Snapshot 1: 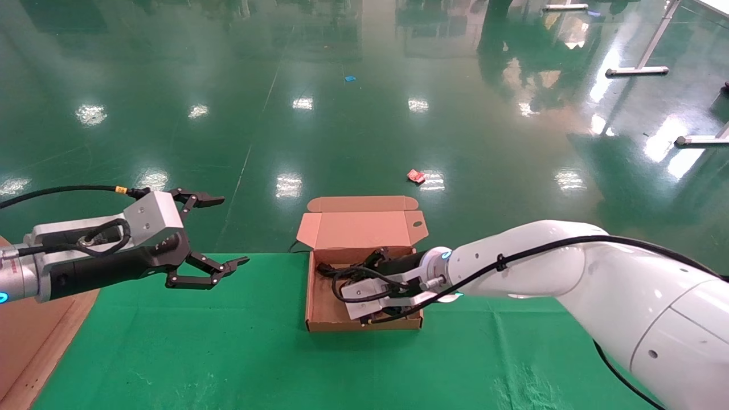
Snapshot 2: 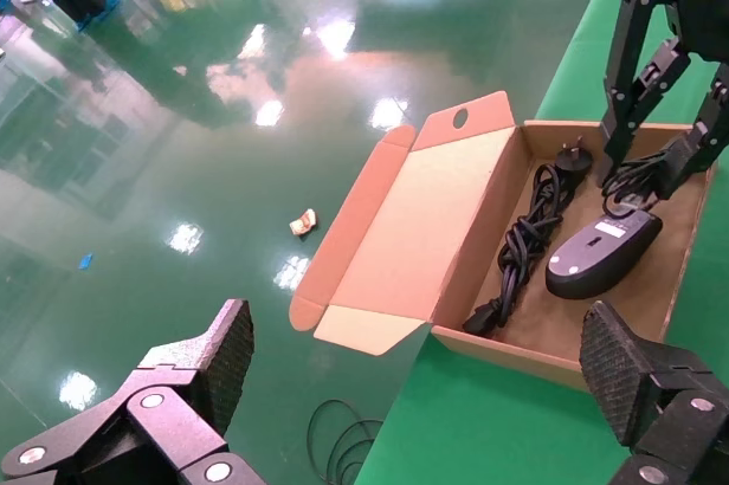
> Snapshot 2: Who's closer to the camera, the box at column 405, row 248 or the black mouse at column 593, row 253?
The black mouse.
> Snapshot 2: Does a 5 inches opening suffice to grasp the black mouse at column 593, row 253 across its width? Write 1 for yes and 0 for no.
1
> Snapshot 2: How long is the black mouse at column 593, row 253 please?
4.0 inches.
